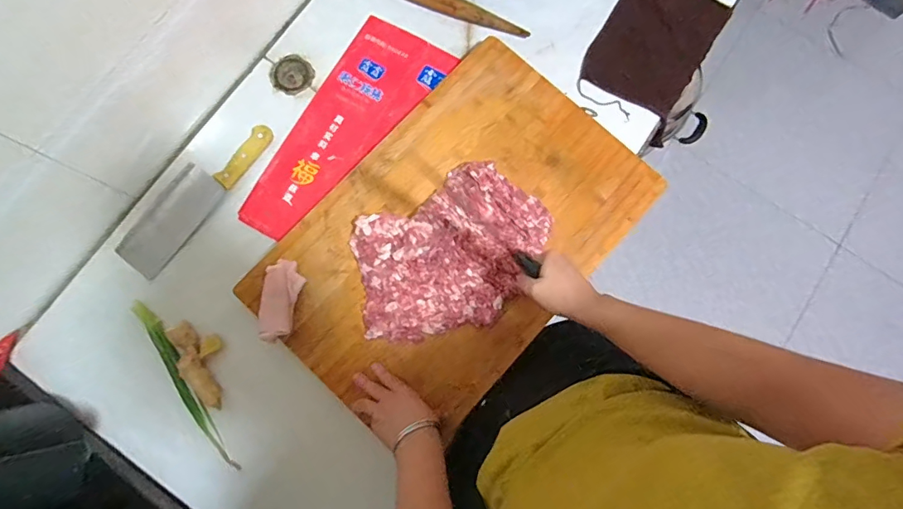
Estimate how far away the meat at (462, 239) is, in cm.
67.2
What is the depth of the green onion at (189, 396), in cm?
66.2
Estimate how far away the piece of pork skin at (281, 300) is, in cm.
65.3
